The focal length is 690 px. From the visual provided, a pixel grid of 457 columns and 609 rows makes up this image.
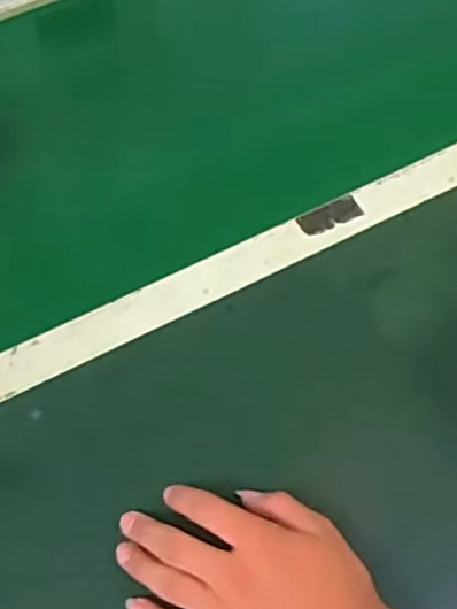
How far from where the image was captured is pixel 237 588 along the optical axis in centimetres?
40.1

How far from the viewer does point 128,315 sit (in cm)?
53.2

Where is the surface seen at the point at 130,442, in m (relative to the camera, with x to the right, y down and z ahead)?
(-0.067, 0.094, 0.480)

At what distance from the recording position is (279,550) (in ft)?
1.34

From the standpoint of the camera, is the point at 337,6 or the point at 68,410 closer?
the point at 68,410

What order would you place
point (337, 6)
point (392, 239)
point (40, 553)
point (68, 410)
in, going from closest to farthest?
point (40, 553) < point (68, 410) < point (392, 239) < point (337, 6)

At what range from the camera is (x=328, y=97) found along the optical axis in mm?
817

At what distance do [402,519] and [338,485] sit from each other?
45 millimetres

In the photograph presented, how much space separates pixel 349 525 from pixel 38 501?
0.20 m

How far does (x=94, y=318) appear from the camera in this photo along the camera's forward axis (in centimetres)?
53.2

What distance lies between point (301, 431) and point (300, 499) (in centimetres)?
4.9

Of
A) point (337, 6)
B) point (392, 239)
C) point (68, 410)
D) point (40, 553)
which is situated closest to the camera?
point (40, 553)

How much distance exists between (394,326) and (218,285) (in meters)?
0.14

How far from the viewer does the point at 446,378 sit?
0.49m

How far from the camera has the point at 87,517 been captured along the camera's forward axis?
0.46m

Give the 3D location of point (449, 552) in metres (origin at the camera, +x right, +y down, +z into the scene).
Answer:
(0.136, 0.151, 0.430)

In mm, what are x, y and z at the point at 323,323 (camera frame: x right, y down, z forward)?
(72, 13, 521)

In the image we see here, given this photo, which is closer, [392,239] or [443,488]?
[443,488]

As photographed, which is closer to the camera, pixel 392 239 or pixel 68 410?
pixel 68 410

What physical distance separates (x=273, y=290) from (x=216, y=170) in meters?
0.16

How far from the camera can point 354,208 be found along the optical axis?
568 millimetres

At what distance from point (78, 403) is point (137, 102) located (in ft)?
1.46

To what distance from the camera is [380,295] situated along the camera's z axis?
0.53 metres
